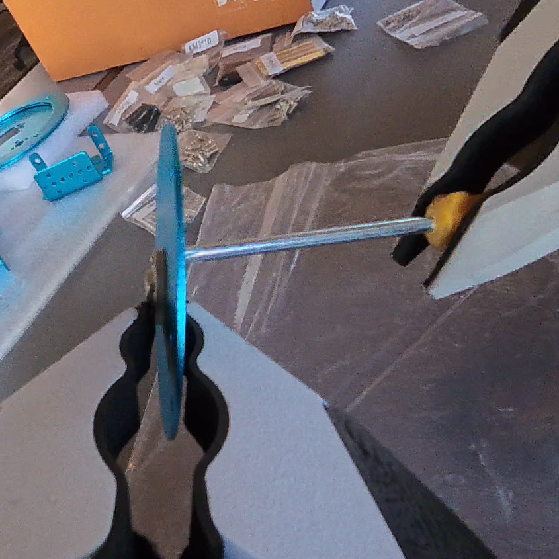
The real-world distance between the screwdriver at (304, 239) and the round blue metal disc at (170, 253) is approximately 4.5 cm.
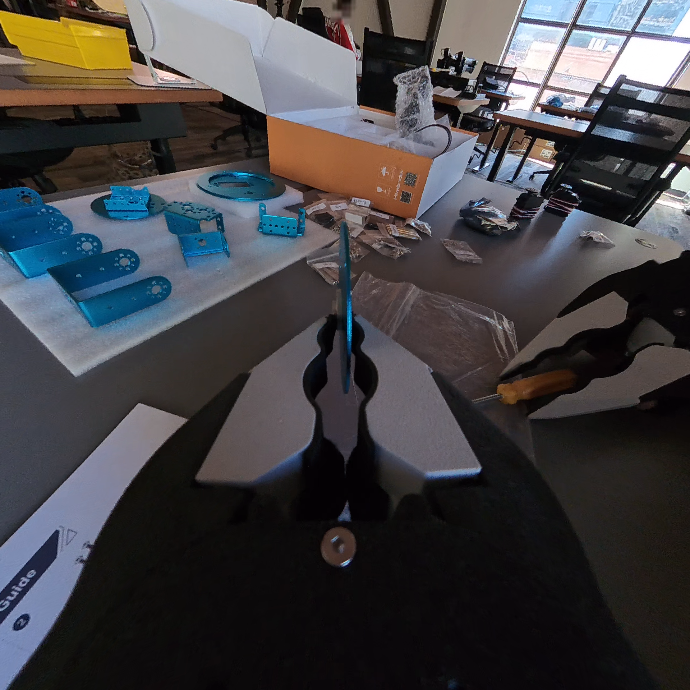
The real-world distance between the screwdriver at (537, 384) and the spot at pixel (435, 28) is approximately 693.6 cm.
